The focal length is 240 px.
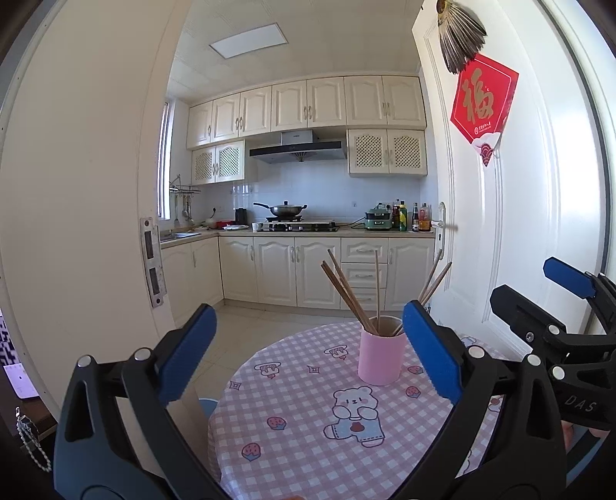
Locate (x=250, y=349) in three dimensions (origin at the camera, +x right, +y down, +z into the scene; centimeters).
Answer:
(-43.4, 81.6, 155.9)

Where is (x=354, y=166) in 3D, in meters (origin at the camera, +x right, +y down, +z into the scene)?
(0.416, -0.659, 2.127)

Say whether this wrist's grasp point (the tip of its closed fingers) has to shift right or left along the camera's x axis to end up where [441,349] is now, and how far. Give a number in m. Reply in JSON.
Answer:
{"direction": "right", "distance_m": 0.050}

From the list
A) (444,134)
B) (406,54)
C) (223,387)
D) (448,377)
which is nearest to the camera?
(448,377)

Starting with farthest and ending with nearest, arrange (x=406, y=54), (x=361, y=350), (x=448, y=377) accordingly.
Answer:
1. (x=406, y=54)
2. (x=361, y=350)
3. (x=448, y=377)

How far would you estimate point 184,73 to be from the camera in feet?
5.26

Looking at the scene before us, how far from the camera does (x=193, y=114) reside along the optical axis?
2321 millimetres

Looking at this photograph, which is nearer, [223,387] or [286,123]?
[223,387]

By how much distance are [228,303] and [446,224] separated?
2174 mm

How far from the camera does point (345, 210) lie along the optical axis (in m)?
2.46

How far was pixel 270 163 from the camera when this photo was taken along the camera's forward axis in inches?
100.29

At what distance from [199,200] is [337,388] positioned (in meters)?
2.82

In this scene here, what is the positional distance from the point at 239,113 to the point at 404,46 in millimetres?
1743

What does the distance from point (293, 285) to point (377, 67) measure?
2215 millimetres

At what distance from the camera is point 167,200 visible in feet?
7.18

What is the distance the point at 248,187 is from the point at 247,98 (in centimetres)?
104.0

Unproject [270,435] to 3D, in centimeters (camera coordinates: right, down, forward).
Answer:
(-5.6, 27.9, 24.4)

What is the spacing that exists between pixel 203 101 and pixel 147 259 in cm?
274.6

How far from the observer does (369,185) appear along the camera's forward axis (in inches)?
93.43

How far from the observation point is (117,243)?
0.771 feet

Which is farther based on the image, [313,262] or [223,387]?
[313,262]

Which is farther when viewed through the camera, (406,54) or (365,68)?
(365,68)

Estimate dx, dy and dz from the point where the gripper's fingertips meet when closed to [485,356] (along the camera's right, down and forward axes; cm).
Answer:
(6.4, 0.9, -7.0)

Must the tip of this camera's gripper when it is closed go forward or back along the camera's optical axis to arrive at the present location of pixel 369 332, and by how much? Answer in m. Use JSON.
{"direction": "forward", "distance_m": 0.228}

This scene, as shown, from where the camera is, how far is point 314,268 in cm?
207.2

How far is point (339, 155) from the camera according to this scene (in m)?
2.24

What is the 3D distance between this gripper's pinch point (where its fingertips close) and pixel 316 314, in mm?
2106
